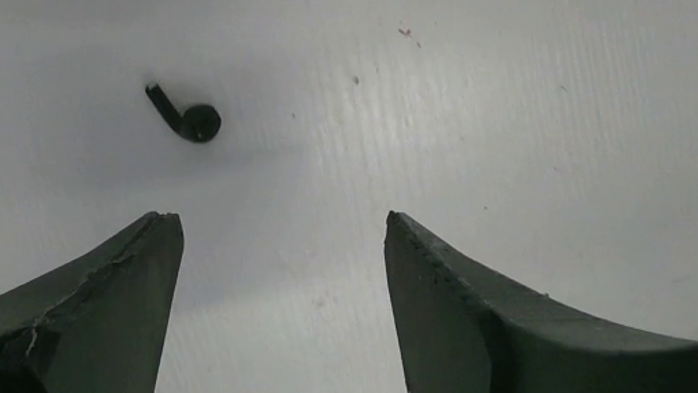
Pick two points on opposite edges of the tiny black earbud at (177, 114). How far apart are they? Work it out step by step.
Physical span ~ 2.8 cm
Edge pixels: (152, 104), (218, 130)
Apparent span = sqrt((218 - 152)**2 + (130 - 104)**2) = 71 px
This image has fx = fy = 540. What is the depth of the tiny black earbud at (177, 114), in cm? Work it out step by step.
Distance = focal length * physical span / apparent span = 540 * 2.8 / 71 = 21.3 cm
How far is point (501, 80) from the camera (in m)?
0.23
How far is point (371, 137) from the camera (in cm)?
22.5
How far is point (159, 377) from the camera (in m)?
0.23
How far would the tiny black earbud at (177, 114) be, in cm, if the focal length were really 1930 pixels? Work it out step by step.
Distance = focal length * physical span / apparent span = 1930 * 2.8 / 71 = 76.1 cm
